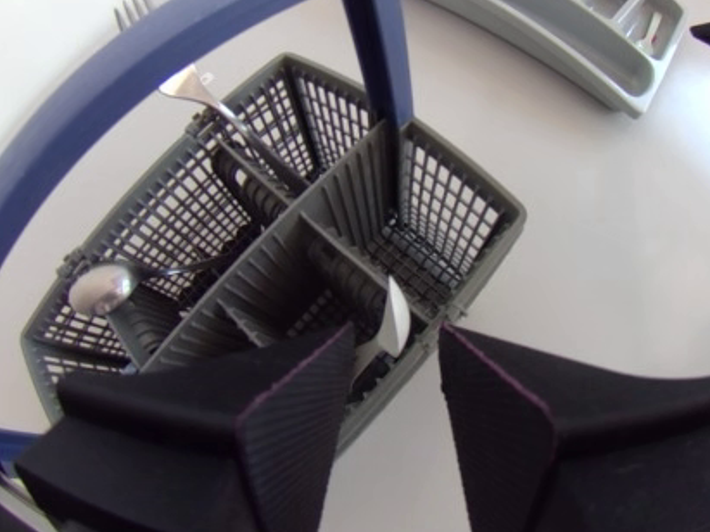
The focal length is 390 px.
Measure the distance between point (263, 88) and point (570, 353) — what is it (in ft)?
0.830

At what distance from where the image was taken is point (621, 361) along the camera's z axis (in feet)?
0.739

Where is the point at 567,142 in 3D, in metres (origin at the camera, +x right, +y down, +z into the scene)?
(0.176, -0.101, 0.279)

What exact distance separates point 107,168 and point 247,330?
11.66 inches

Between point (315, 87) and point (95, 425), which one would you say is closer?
point (95, 425)

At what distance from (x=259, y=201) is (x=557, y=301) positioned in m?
0.203

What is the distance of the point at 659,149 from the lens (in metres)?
0.267

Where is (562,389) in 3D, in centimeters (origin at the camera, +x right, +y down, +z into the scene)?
(3.0, 1.9, 5.1)

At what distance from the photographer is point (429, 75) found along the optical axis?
0.314 meters

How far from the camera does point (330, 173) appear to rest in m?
0.159

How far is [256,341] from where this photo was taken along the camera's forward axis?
15.0 centimetres

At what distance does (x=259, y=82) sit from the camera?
18.5 cm

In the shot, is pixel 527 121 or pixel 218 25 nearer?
pixel 218 25

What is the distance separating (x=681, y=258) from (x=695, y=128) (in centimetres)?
16.1

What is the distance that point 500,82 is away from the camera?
11.99 inches

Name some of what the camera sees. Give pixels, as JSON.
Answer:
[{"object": "blue hoop handle", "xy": [375, 35]}, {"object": "grey mesh basket", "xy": [453, 208]}, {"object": "white utensil", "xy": [389, 315]}]

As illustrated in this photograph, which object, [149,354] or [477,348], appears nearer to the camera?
[477,348]

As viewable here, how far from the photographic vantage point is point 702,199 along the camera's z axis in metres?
0.248
